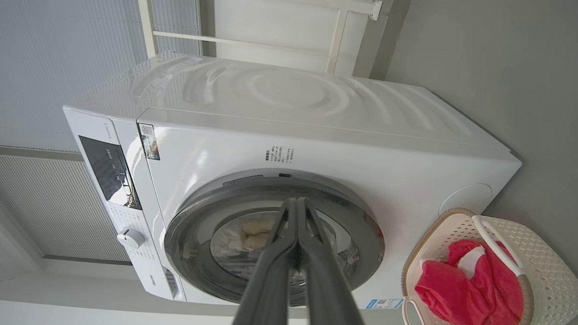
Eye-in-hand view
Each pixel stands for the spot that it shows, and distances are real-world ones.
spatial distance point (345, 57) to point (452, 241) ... 102.0 centimetres.
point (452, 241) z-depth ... 50.5 centimetres.
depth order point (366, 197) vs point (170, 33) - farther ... Point (170, 33).
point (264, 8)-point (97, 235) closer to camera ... Point (264, 8).
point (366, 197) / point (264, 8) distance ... 101.8 centimetres.
